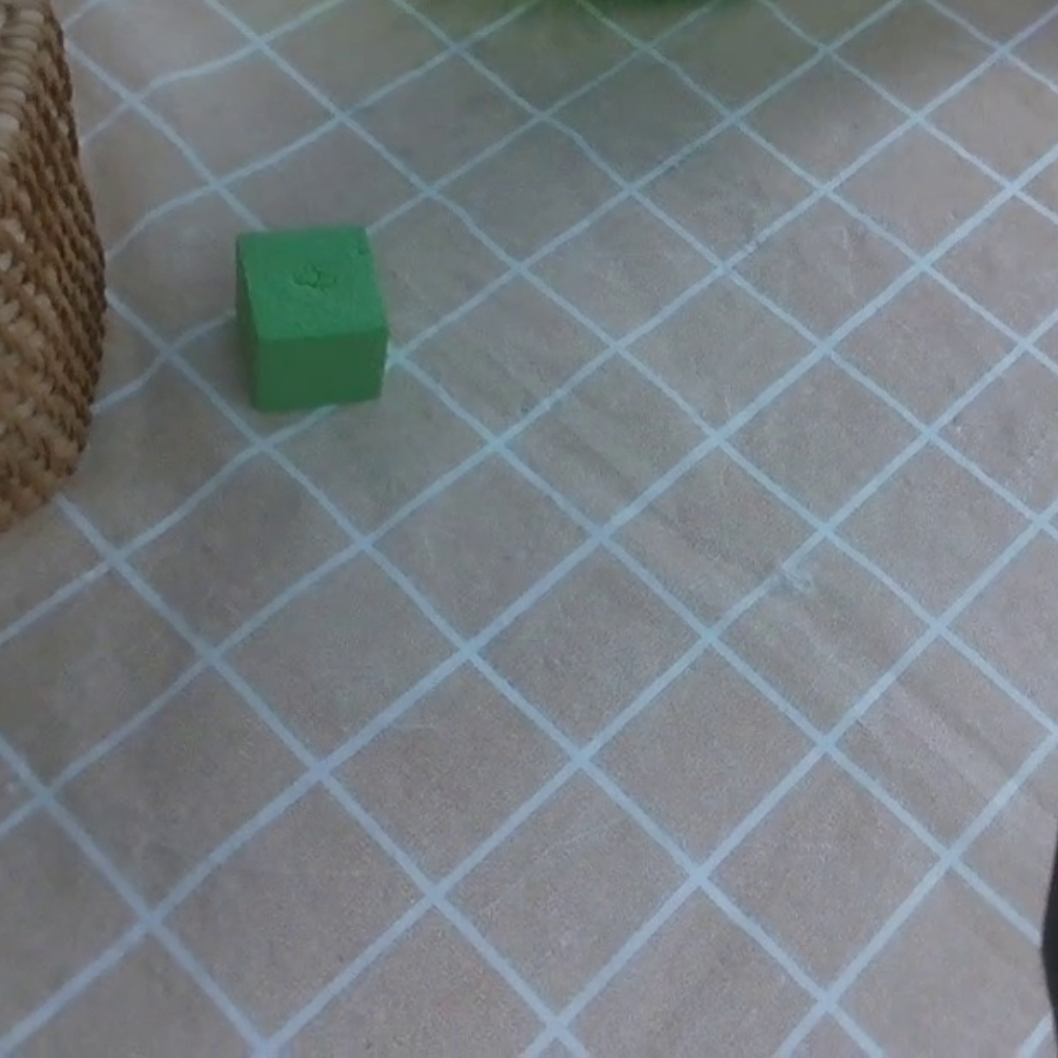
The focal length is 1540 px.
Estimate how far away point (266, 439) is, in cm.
41.5
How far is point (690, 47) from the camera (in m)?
0.513
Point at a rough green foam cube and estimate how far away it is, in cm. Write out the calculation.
Pixel: (307, 288)
Opposite edges: (301, 232), (323, 405)
Size in the image = √((323 - 301)² + (405 - 232)²) = 174 px
Actual size ≈ 4.6 cm
Distance = focal length · actual size / size in the image = 1540 · 4.6 / 174 = 40.7 cm
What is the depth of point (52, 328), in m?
0.353
